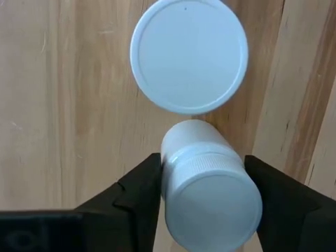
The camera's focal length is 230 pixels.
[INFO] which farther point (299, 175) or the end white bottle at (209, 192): point (299, 175)
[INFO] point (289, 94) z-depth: 0.139 m
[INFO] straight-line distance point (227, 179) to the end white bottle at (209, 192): 0.008 m
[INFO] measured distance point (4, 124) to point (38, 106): 0.024 m
